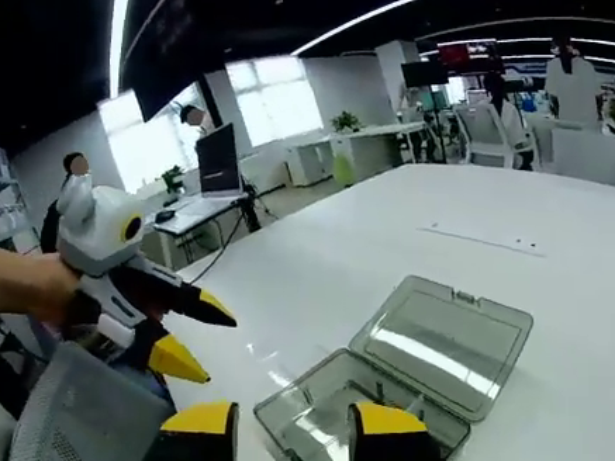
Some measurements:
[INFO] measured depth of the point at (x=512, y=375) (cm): 23
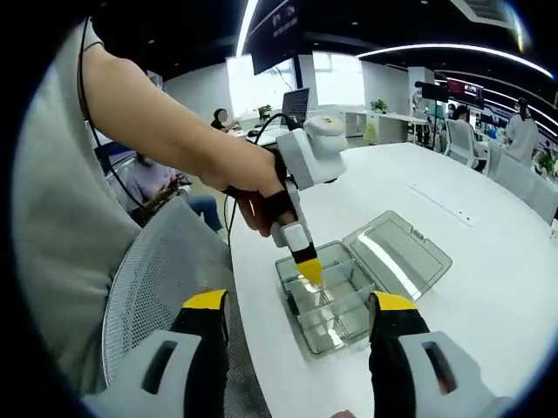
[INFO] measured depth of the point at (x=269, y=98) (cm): 337
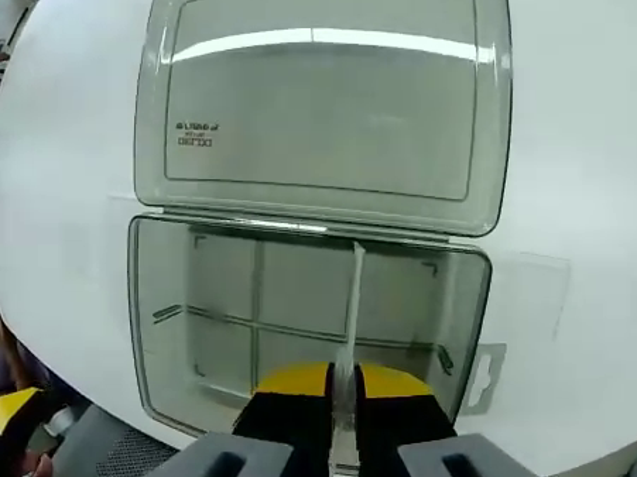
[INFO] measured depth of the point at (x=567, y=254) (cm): 13
